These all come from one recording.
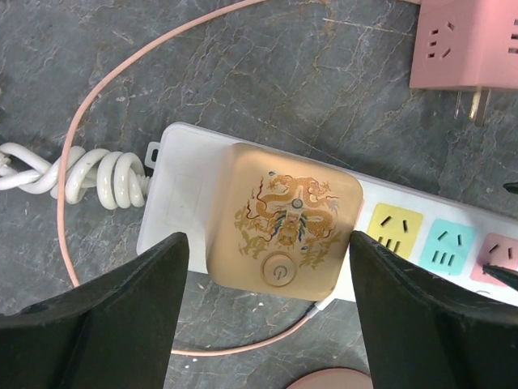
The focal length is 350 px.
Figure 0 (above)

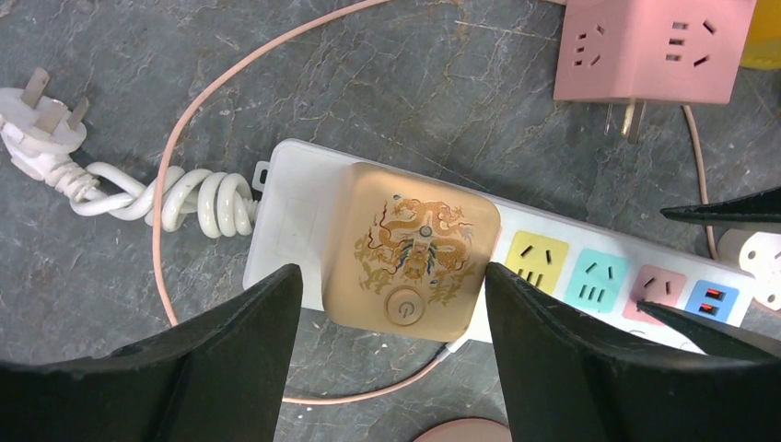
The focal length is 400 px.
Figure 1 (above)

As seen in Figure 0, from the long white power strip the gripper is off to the left.
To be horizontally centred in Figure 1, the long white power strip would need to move left.
